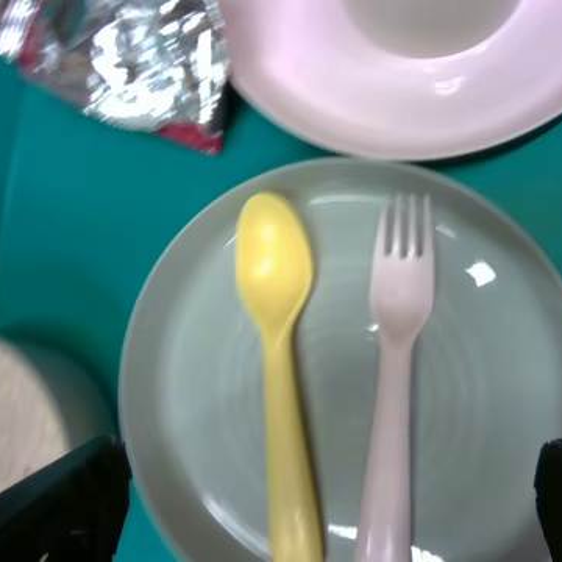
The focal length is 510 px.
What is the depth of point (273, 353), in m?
0.210
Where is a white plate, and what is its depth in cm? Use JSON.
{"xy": [392, 78], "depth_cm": 21.2}
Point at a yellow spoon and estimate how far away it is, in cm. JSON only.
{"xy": [270, 239], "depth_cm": 20.4}
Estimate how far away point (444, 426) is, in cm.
20.3
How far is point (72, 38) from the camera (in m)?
0.201
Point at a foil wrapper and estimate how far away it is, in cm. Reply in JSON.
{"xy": [128, 56], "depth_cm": 20.2}
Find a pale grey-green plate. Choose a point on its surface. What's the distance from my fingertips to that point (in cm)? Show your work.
Where the fingertips would meet: pixel (330, 465), depth: about 9.5 cm
Pale grey-green plate: pixel (508, 383), depth: about 19.6 cm
Forward = object depth - fingertip depth = 19.6 - 9.5 = 10.1 cm
Right of the fingertips: about 6.9 cm
Down from the fingertips: about 0.6 cm
Distance = sqrt(forward^2 + right^2 + down^2) = sqrt(10.1^2 + 6.9^2 + 0.6^2) = 12.2 cm
